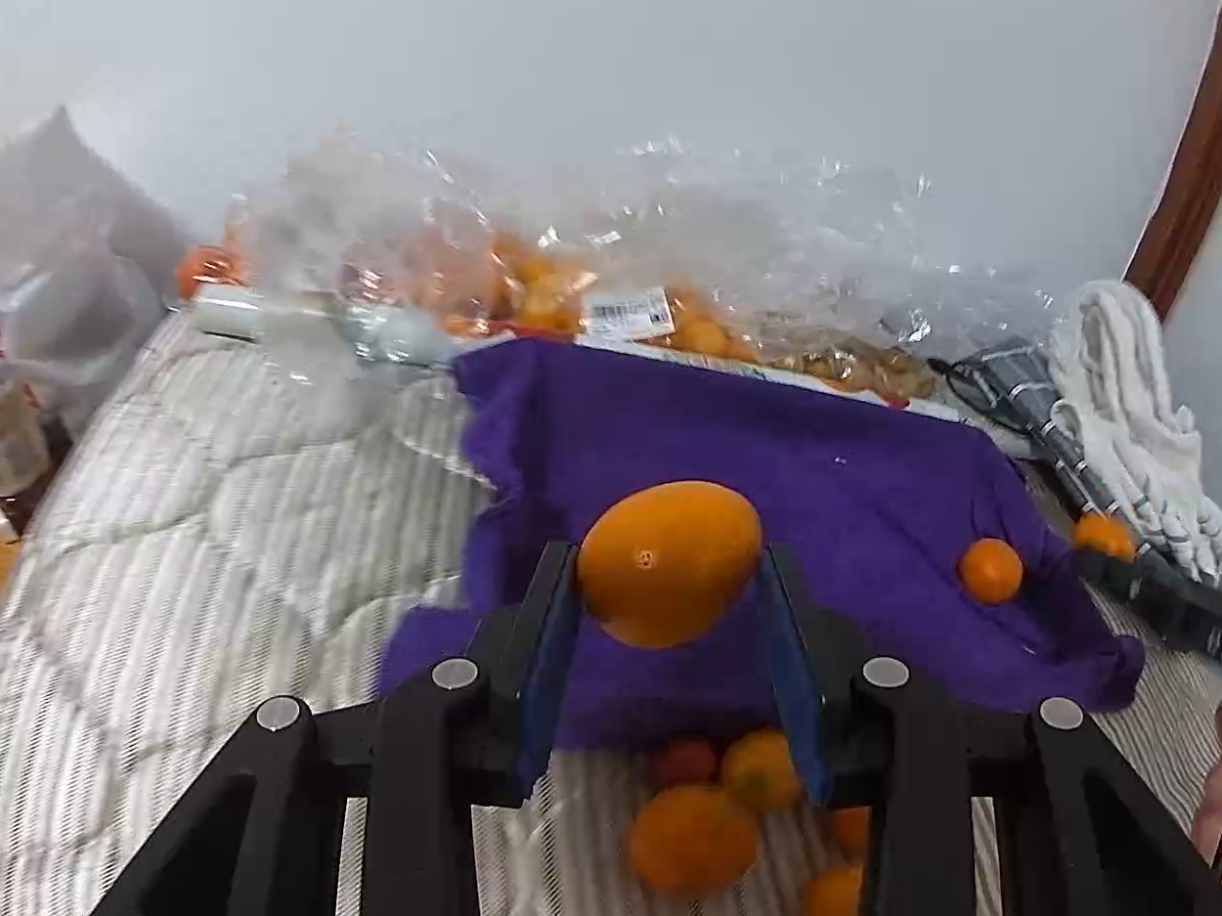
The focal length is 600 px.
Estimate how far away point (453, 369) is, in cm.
30.3
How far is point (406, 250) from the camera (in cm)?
32.6
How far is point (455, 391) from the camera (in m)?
0.33
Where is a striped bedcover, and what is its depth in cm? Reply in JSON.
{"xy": [235, 541], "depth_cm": 20.7}
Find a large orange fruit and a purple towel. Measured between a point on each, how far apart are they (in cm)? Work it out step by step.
Large orange fruit: pixel (664, 563), depth ~ 10.8 cm
Purple towel: pixel (875, 497), depth ~ 35.0 cm
Difference in the image plane ~ 13.0 cm
Depth difference = 35.0 - 10.8 = 24.2 cm
Straight-line distance = sqrt(difference in the image plane**2 + depth difference**2) = sqrt(13.0**2 + 24.2**2) = 27.5 cm
